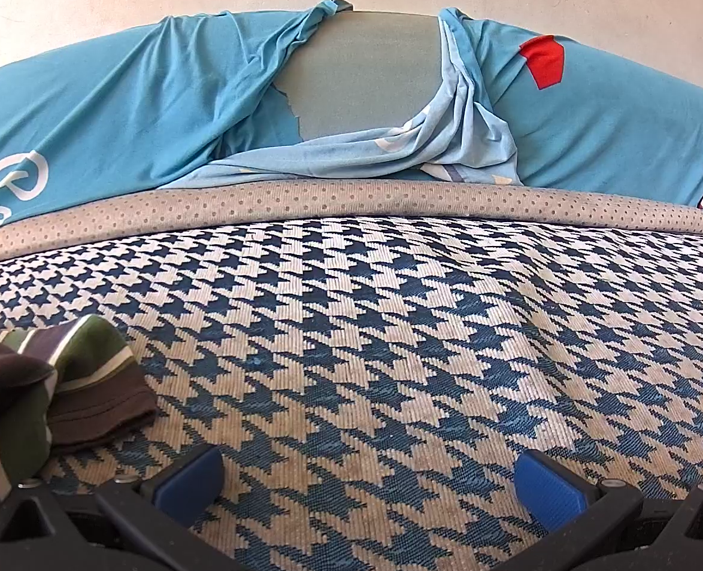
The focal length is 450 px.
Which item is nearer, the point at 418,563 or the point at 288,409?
the point at 418,563

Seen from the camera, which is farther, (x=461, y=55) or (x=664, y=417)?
(x=461, y=55)

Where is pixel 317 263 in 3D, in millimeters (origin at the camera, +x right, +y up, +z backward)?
(-19, 13, -249)

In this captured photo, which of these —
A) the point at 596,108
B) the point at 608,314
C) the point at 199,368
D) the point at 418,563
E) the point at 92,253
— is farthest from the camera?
the point at 596,108

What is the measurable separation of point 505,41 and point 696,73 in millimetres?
351

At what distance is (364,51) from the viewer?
324 mm

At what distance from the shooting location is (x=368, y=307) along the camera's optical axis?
0.701 feet

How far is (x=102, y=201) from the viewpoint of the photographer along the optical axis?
305 millimetres

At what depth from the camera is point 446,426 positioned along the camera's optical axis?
15.3cm

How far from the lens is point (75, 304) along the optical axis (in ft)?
0.718

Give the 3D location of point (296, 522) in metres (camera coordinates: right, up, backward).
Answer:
(-0.018, -0.072, -0.121)

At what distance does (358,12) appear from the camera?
0.330 m

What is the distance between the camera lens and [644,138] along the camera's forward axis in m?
0.359

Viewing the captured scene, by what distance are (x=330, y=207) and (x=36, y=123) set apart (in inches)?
10.75

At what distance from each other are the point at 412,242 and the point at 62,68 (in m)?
0.334

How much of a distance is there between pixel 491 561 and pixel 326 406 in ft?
0.269

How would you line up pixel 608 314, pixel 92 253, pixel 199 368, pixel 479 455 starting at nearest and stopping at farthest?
1. pixel 479 455
2. pixel 199 368
3. pixel 608 314
4. pixel 92 253

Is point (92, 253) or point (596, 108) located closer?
point (92, 253)

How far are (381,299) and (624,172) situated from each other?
309 mm

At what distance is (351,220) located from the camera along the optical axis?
29.8 centimetres

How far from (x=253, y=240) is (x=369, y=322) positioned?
0.112m

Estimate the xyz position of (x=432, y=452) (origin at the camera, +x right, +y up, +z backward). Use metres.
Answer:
(0.028, -0.057, -0.144)

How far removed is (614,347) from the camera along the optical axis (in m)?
0.191
